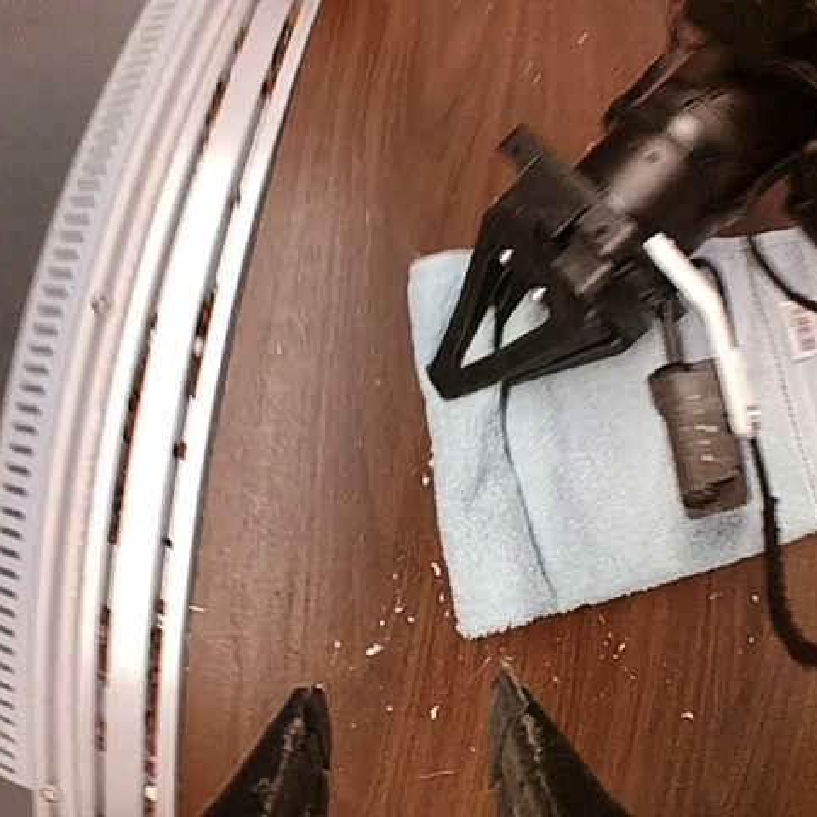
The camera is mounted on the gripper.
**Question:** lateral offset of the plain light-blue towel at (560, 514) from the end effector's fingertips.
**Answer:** It's 6.6 cm to the right.

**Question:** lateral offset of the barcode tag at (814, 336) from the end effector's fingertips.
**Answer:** It's 22.3 cm to the right.

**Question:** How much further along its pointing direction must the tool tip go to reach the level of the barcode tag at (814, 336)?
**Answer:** 19.0 cm or so.

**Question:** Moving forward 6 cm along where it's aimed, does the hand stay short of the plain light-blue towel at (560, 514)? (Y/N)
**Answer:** Y.

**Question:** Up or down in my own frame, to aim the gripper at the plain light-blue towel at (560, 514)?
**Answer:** You'd move down.

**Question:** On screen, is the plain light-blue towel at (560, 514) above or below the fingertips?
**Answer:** The plain light-blue towel at (560, 514) appears above the fingertips in the photo.

